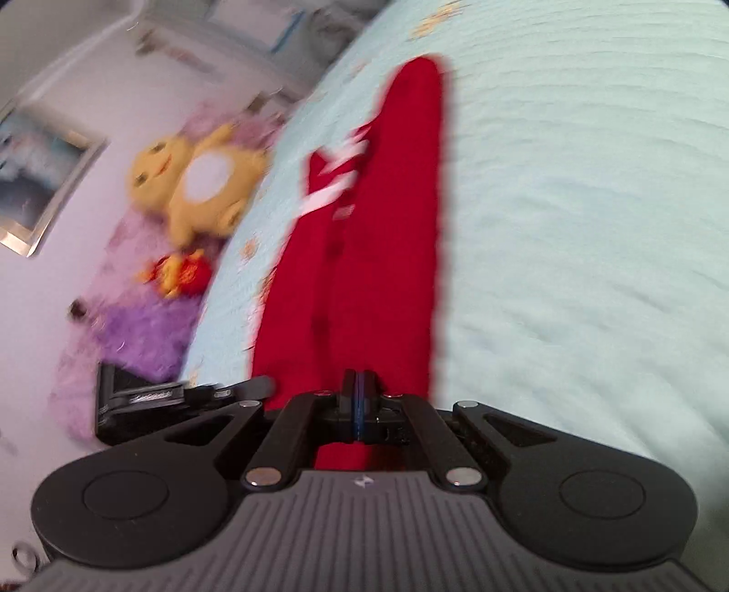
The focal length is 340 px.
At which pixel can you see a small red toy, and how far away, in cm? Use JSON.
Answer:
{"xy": [182, 273], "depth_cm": 115.2}

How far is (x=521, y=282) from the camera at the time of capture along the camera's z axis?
12.4 centimetres

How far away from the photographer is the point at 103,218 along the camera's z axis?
1.248m

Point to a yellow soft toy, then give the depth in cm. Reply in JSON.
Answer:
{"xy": [196, 182], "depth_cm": 117.7}

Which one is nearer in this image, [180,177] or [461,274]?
[461,274]

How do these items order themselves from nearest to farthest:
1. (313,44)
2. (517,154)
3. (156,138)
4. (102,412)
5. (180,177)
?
(517,154) → (102,412) → (180,177) → (156,138) → (313,44)

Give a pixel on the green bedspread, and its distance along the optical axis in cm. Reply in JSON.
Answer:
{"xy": [570, 228], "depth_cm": 11.2}

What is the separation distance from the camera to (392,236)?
7.72 inches

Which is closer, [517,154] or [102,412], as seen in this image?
[517,154]

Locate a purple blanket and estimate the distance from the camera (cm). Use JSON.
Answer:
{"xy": [137, 328], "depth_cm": 106.6}

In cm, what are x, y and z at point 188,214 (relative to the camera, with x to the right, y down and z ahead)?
(-70.5, -33.0, 119.3)

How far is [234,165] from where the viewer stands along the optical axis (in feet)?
4.024

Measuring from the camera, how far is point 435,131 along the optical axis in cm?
21.7

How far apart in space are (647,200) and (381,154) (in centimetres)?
20.0

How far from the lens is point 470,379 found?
12.6 cm

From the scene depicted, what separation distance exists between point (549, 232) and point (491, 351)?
53 millimetres

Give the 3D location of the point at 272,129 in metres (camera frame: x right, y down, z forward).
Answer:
(-0.544, -0.969, 1.739)

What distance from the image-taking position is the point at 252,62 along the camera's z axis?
1.992 m

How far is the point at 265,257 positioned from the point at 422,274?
42.0 centimetres

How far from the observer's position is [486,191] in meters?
0.162

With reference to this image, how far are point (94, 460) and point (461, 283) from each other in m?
0.150
